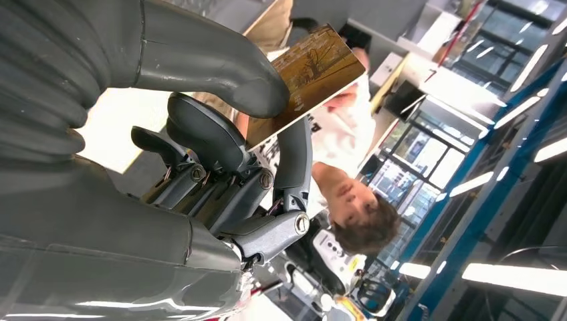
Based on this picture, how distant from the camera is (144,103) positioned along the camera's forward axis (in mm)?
533

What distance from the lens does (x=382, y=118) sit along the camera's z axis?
10.099 ft

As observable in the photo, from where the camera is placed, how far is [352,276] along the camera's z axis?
181.5 cm

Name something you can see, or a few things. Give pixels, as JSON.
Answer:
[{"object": "card", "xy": [314, 67]}]

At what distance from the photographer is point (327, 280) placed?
1813 mm

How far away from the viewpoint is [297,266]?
6.030ft

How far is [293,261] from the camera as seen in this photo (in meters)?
1.868

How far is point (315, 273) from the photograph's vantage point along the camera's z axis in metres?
1.865

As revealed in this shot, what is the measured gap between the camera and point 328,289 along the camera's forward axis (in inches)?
70.66

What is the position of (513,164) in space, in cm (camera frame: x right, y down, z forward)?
(293.7, 1.1, 362.8)
